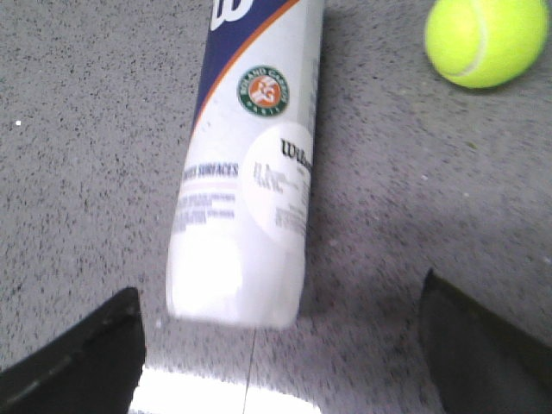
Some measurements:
(1) Estimate the camera's range to pixel (206,195).
Solution: ~21.1 centimeters
(2) How far away from the viewer does pixel (90,310) sit?
Solution: ~27.6 centimeters
(3) In this picture, how far from the camera is pixel (333,300)?
Solution: ~25.5 centimeters
(4) How far does the camera sit from pixel (271,261)?
Solution: ~20.5 centimeters
